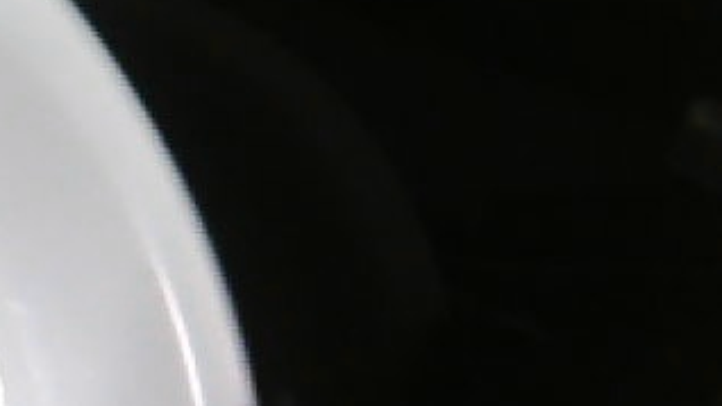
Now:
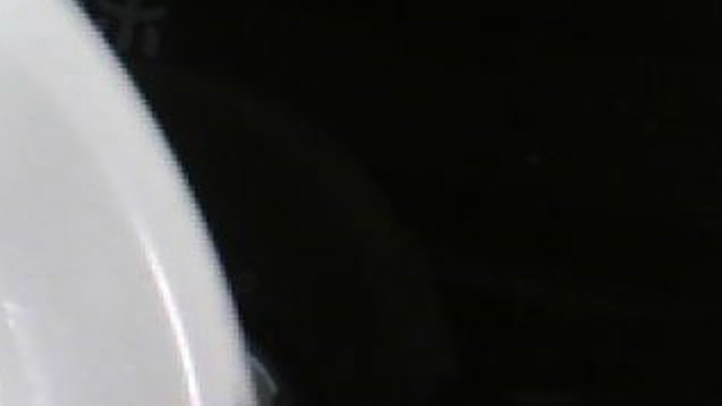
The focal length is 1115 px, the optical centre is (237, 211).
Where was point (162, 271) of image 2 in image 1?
moved
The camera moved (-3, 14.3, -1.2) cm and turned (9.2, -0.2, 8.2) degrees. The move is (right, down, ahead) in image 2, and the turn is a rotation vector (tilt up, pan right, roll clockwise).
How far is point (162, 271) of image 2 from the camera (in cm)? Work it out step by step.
Same point in image 1: it moved, so can't triangulate
Depth ≈ 11.3 cm
